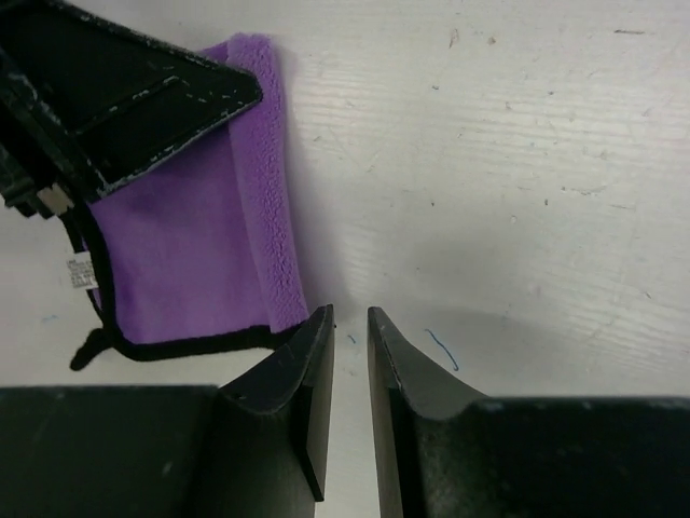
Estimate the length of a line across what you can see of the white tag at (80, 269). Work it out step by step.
Physical size ≈ 2.0 cm
Edge pixels: (77, 254), (85, 288)
Size in pixels = √((85 − 77)² + (288 − 254)²) = 35 px
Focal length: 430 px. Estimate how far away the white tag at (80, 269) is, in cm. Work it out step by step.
Distance from the camera = focal length × physical size / size in pixels = 430 × 2.0 / 35 = 24.6 cm
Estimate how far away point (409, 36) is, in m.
0.180
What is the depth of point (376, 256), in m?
0.202
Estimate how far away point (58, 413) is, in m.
0.033
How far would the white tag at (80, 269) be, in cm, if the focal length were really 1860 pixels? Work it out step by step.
Distance from the camera = focal length × physical size / size in pixels = 1860 × 2.0 / 35 = 106.3 cm
